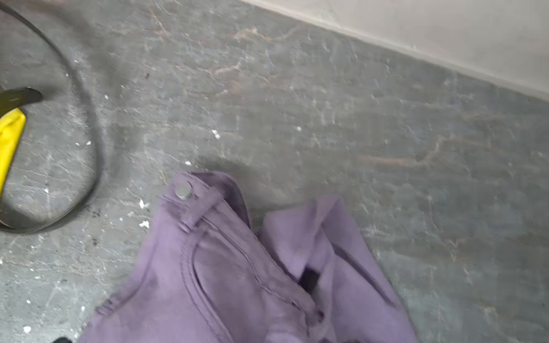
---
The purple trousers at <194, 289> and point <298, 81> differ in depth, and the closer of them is the purple trousers at <194, 289>.
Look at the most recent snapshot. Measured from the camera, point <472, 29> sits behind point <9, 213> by 5.7 in.
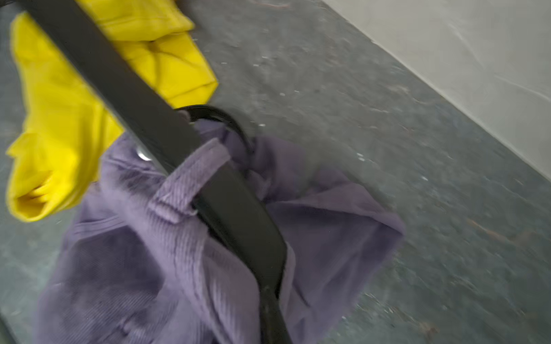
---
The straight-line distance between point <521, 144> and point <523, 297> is 9.3 in.
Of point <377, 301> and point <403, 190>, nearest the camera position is point <377, 301>.
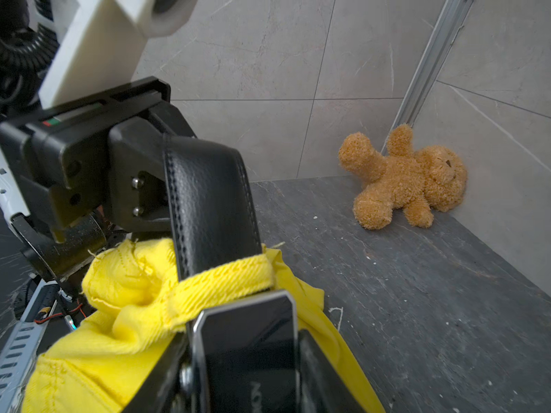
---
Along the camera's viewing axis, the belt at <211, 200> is 3.5 in out.
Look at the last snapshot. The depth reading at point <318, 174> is 29.9 in.
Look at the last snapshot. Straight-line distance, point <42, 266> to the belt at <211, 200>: 12.1 in.
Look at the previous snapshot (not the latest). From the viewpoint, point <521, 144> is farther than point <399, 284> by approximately 3.9 in.
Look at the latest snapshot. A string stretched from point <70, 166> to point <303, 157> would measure 25.5 in.
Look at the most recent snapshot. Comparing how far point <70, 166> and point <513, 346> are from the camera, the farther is point <513, 346>.
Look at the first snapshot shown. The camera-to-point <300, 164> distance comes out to 14.2 in.
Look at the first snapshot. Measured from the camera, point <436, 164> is 15.4 in away.
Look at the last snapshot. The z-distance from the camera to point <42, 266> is 9.6 in.
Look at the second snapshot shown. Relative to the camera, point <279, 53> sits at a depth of 16.8 in.
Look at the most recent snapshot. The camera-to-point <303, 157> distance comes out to 27.7 in.
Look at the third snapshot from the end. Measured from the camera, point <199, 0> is 17.0 in away.
